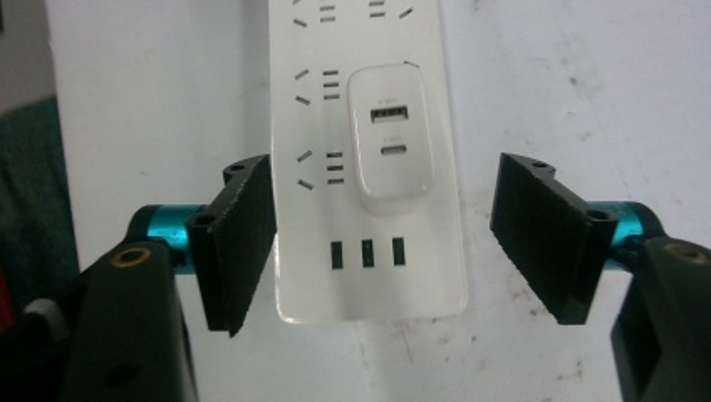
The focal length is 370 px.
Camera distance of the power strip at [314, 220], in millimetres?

168 millimetres

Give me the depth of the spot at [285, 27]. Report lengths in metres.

0.186 metres

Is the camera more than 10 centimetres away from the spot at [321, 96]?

yes

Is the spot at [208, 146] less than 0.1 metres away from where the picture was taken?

no

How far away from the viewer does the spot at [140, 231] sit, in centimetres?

8.2 centimetres

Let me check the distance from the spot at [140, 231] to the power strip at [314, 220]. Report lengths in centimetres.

9.1 centimetres

